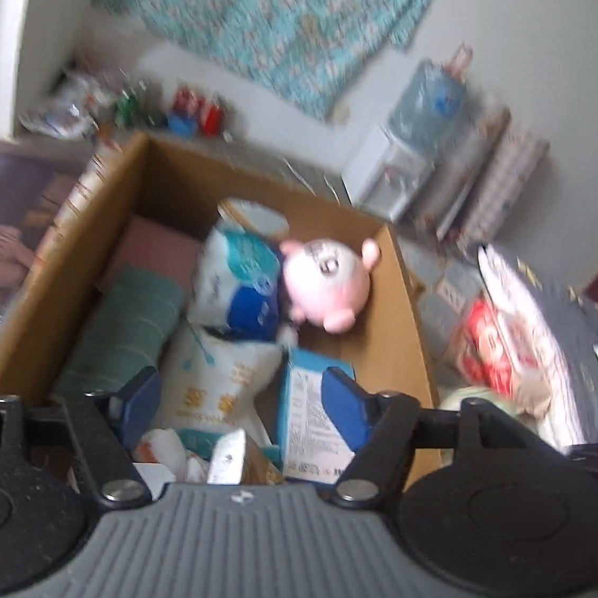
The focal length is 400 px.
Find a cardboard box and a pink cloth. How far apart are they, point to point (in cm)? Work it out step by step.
Cardboard box: at (161, 182), depth ~ 41.4 cm
Pink cloth: at (150, 246), depth ~ 38.2 cm
Difference in the image plane ~ 7.3 cm
Depth difference = 41.4 - 38.2 = 3.2 cm
Straight-line distance = sqrt(difference in the image plane**2 + depth difference**2) = sqrt(7.3**2 + 3.2**2) = 8.0 cm
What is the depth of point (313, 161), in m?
1.914
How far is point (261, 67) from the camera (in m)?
1.594
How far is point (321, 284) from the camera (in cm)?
37.9
